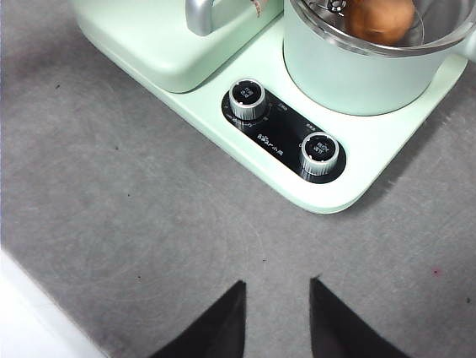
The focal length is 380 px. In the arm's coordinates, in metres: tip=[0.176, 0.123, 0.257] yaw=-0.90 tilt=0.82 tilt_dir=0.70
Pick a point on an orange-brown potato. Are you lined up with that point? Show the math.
Orange-brown potato: at (379, 21)
Going straight down, the gripper lands at: (282, 350)
Gap right in the image ~ 0.081 m
Gap up in the image ~ 0.240 m
Image right, in the arm's axes = (cos(yaw), sin(yaw)) = (cos(-0.90), sin(-0.90)) = (0.622, -0.783)
Image up, in the arm's axes = (-sin(yaw), cos(yaw)) = (0.783, 0.622)
Move = gap right * image right + gap up * image up = 0.081 * (0.622, -0.783) + 0.240 * (0.783, 0.622) = (0.238, 0.086) m
Goal = tip + move = (0.176, 0.123) + (0.238, 0.086) = (0.414, 0.209) m
Length of the move = sqrt(0.238**2 + 0.086**2) = 0.253 m
Lined up (within 0.02 m)? 0.253 >= 0.02, so no
